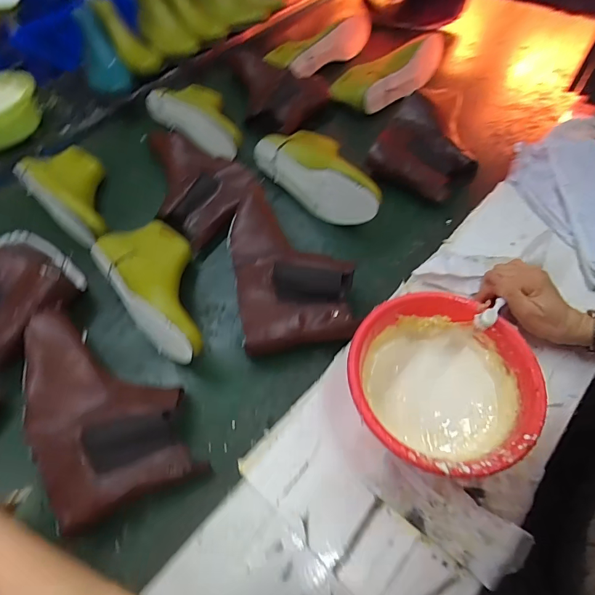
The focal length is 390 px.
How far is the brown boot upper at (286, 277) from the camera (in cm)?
55.5
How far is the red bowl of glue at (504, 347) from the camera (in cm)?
42.3
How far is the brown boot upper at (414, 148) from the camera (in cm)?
68.4
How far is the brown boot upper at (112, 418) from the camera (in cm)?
48.4
